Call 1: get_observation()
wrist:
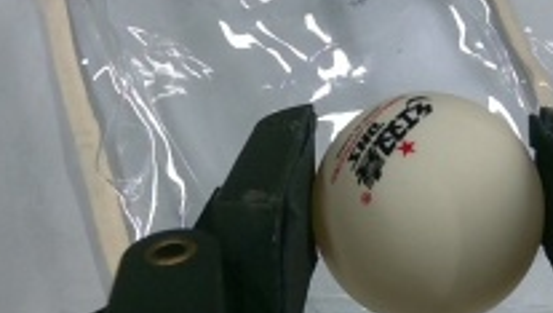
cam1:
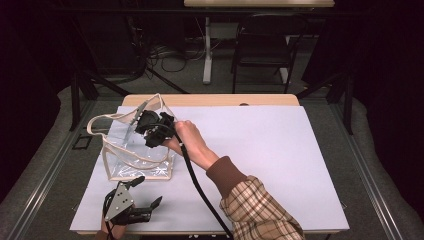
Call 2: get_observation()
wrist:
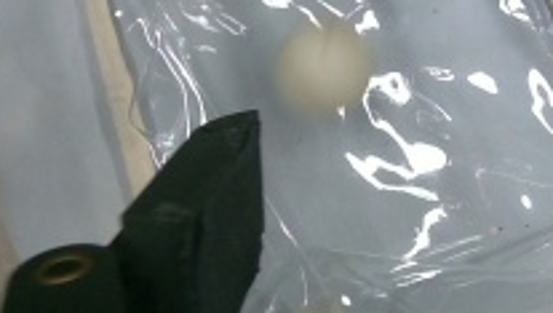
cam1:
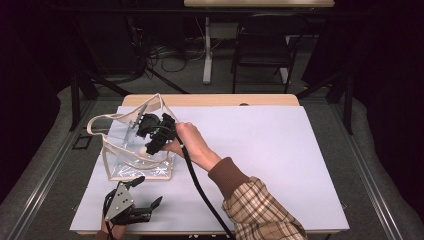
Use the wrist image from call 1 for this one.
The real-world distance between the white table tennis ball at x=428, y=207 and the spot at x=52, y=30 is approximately 25.2 centimeters.
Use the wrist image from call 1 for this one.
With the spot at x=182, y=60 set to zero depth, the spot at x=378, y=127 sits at -20.5 centimeters.
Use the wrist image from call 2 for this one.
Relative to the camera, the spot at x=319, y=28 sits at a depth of 29.3 centimeters.
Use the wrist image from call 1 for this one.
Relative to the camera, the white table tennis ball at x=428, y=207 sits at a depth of 8.3 centimeters.
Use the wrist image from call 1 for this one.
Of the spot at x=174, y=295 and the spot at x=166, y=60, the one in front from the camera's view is the spot at x=174, y=295.
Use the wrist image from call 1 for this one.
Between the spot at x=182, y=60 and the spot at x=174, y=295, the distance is 24.3 centimeters.
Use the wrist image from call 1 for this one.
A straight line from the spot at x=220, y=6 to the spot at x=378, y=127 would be 23.3 centimeters long.
